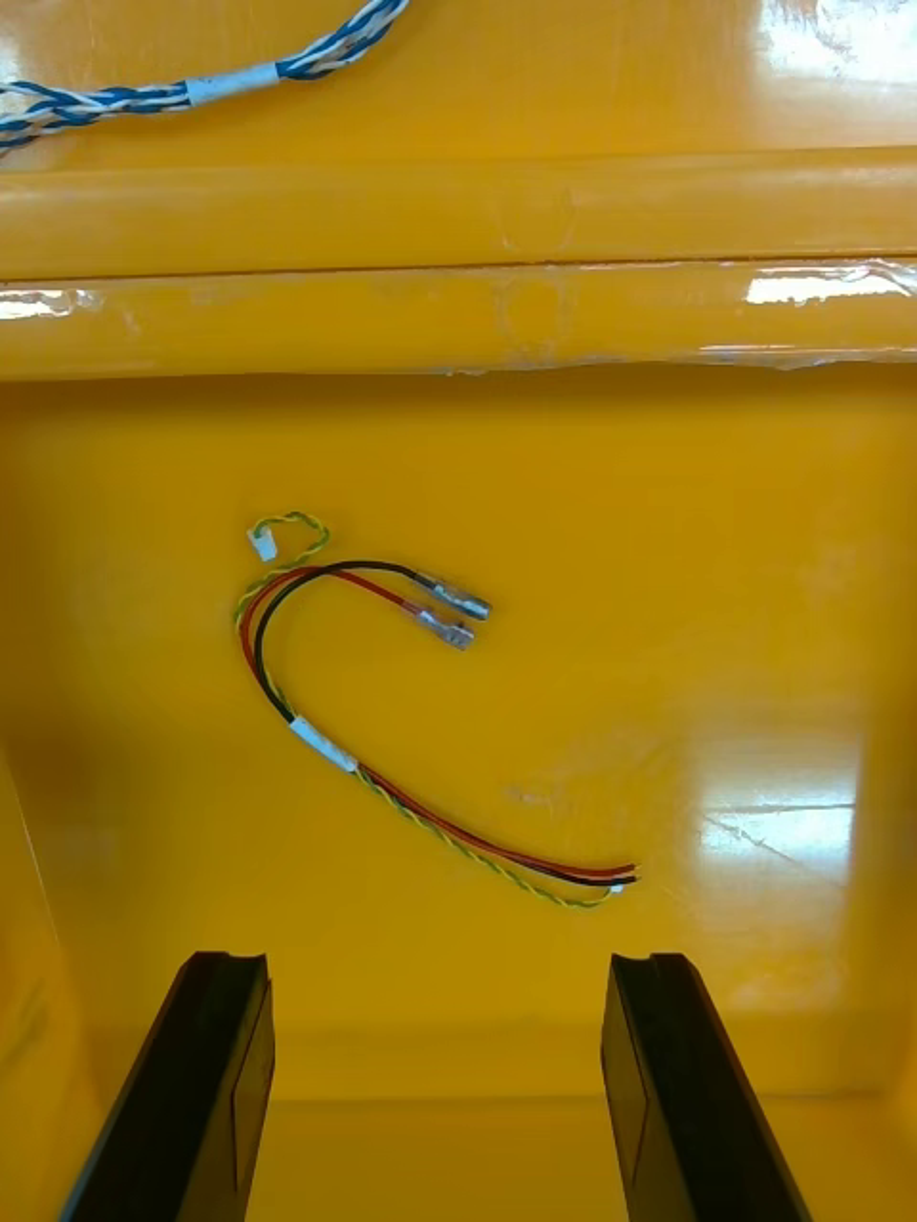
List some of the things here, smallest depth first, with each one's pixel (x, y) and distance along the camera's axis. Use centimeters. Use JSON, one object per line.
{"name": "blue white twisted cable", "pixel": [50, 109], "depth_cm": 15.9}
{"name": "red black wire harness", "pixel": [260, 608], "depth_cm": 20.9}

